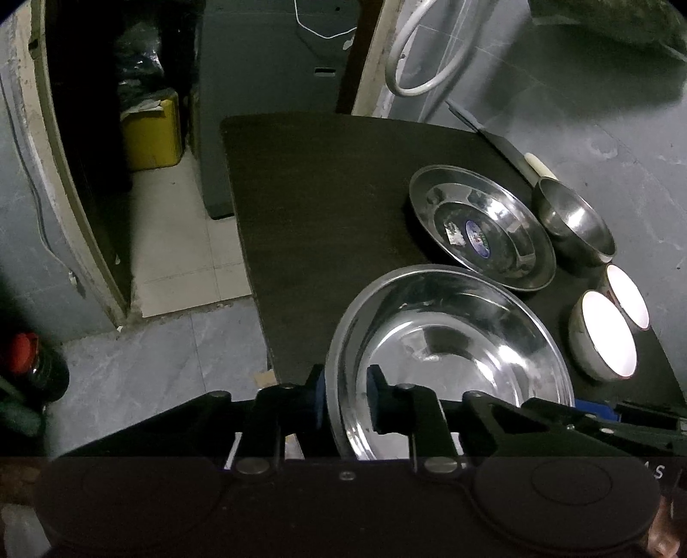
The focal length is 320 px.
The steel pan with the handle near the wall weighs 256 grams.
Query: Which of the yellow canister at x=153, y=129 and the large plain steel plate at x=451, y=344 is the camera farther from?
Result: The yellow canister
Query: How much distance separates the camera from pixel x=273, y=498? [m] A rough figure will do.
Result: 0.05 m
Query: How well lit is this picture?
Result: Dim, with shadowy areas
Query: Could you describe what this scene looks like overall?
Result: A dark table stands against a grey tiled wall, holding several shiny metal vessels and a pair of cups with white insides. Behind it, a doorway opens onto a pale tiled floor with a yellow container in the shadows. Black gripper parts stretch across the bottom of the view.
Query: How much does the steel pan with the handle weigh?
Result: The steel pan weighs 256 grams.
Query: Tell me the distance from the viewpoint to the pale handle at x=540, y=166. [m] A rough figure will do.
Result: 0.43 m
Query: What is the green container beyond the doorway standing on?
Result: The container there is yellow rather than green, and it stands on a pale tiled floor.
